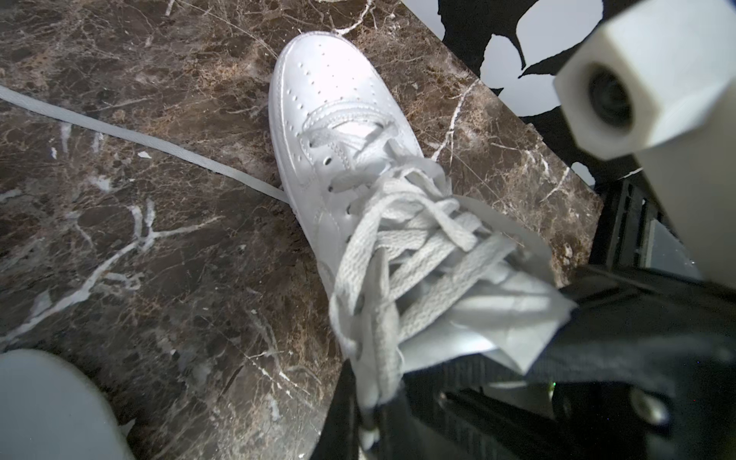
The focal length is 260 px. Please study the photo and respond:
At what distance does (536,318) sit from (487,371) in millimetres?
19

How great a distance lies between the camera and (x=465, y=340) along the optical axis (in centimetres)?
7.6

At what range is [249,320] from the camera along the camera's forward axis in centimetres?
17.7

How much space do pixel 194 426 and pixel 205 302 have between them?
0.217 ft

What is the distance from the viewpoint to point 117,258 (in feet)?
0.539

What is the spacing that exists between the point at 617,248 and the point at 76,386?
0.505 metres

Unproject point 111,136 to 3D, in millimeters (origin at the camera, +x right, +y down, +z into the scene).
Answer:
(-178, -58, 184)

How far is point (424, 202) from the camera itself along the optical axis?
0.323ft

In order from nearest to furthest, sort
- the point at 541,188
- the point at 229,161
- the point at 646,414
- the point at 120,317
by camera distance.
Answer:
the point at 646,414 < the point at 120,317 < the point at 229,161 < the point at 541,188

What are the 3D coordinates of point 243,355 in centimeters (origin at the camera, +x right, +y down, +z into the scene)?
(-7.8, 8.2, 17.0)

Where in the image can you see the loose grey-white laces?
(398,246)

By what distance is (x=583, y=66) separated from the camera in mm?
73

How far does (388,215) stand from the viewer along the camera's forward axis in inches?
3.89

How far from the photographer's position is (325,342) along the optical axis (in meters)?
0.188

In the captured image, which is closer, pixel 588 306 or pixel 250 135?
pixel 588 306

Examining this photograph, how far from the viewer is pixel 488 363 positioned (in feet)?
0.239

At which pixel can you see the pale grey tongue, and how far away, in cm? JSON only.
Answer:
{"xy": [497, 318], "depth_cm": 7.6}

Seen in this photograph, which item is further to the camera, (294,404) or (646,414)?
(294,404)

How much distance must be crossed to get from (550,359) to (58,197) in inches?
10.40
